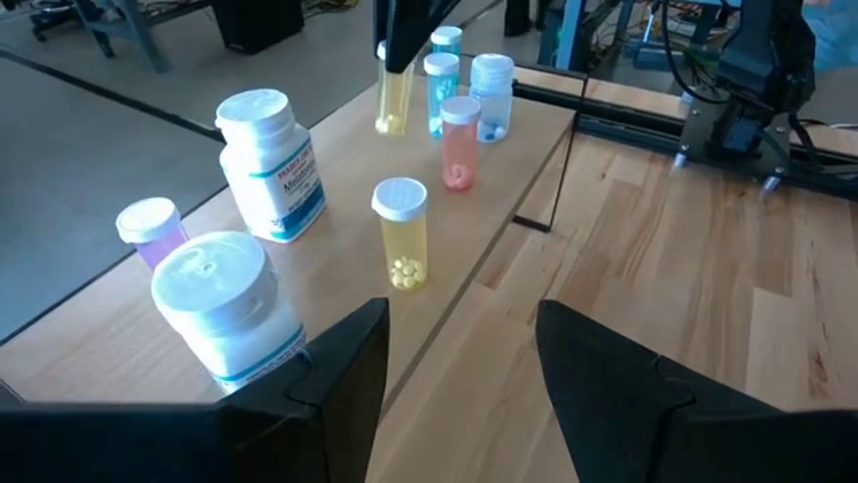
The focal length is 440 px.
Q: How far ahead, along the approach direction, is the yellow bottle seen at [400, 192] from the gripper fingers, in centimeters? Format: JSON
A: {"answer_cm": 11.5}
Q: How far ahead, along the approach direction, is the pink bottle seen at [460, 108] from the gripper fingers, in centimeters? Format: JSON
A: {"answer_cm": 19.3}
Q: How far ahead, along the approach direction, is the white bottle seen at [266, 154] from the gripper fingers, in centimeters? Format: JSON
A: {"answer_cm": 14.2}
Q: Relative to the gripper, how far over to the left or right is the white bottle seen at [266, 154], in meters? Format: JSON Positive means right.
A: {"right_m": -0.101}
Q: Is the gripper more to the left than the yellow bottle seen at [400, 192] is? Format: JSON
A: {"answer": false}
